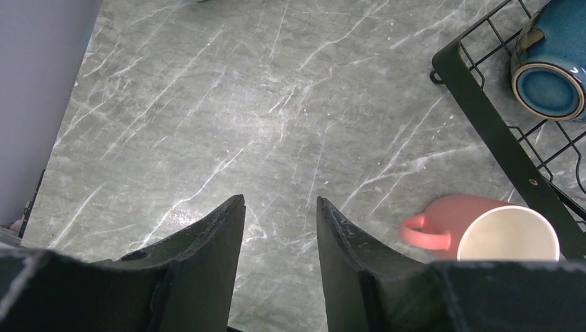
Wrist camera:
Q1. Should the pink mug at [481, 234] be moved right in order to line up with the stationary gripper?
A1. No

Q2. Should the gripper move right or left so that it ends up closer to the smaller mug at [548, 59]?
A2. right

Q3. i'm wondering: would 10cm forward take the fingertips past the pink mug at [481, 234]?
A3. Yes

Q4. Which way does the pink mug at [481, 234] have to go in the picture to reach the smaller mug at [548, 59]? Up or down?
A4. up

